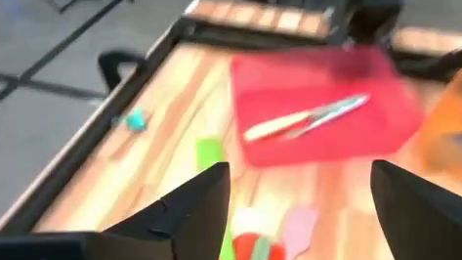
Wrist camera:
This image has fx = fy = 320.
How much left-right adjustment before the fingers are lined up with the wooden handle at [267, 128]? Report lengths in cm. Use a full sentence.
The side offset from the fingertips to the wooden handle at [267, 128] works out to 2.6cm left.
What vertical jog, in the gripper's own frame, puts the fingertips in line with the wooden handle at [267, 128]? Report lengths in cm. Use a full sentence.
The TCP, moving up or down in the tool frame to center on the wooden handle at [267, 128], needs to go 12.1cm down.
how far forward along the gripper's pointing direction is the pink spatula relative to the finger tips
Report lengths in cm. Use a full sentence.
The gripper's remaining advance to be level with the pink spatula is 24.0cm.
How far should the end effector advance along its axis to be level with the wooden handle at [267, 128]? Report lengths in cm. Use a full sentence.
Depth-wise, along the approach, the wooden handle at [267, 128] lies in front of the fingers by 35.7cm.
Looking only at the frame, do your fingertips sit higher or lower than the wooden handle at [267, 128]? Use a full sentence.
In the frame, the fingertips appear lower than the wooden handle at [267, 128].
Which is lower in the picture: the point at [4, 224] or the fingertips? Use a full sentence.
The point at [4, 224] is lower in the picture.
